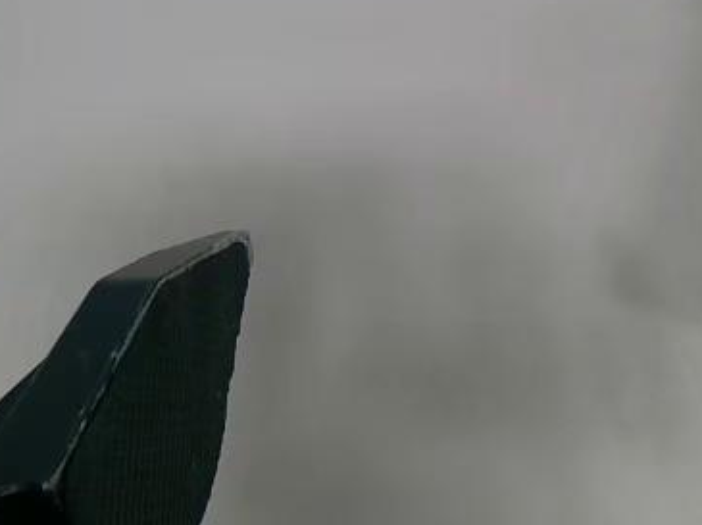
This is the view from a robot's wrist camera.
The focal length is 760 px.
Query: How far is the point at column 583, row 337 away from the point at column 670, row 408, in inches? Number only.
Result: 1.0
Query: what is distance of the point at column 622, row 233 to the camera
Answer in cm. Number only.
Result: 18.6
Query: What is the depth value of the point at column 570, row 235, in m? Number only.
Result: 0.188
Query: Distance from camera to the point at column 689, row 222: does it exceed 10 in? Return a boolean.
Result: False
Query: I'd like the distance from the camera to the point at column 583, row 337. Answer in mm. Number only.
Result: 172
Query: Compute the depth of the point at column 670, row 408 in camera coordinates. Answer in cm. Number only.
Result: 15.8
